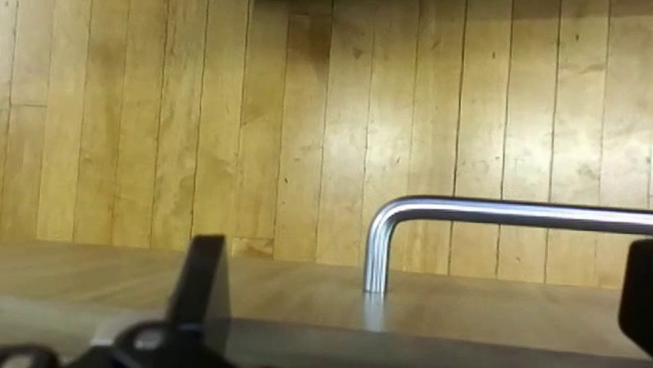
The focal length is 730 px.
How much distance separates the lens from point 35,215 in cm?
98.9

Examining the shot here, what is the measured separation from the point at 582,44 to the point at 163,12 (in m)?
0.533

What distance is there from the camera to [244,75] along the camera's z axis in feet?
3.135

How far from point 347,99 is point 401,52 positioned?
8.9cm

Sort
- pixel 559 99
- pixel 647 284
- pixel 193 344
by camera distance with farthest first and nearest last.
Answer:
pixel 559 99 → pixel 647 284 → pixel 193 344

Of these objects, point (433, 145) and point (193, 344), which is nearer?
point (193, 344)

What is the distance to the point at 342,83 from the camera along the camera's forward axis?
93.9 cm

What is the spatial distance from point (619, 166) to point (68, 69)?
718 mm

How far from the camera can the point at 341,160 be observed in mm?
937

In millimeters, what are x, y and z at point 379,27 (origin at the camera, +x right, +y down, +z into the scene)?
(66, -198, 936)

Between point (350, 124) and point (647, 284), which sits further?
point (350, 124)

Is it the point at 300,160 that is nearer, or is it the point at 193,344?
the point at 193,344

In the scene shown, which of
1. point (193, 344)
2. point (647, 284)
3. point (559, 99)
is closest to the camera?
point (193, 344)

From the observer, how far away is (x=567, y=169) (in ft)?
2.957

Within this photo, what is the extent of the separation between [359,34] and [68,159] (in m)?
0.425

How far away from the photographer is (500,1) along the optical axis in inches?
36.19

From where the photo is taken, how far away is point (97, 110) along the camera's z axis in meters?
0.979

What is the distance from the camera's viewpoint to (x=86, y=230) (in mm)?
979

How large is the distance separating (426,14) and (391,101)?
0.117 meters

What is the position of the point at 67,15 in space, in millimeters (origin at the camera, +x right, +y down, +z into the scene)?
(-355, -231, 989)

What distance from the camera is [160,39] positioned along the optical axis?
97.1 centimetres

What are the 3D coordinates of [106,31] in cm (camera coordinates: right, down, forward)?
(-29.8, -20.7, 98.1)

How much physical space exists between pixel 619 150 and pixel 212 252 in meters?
0.838
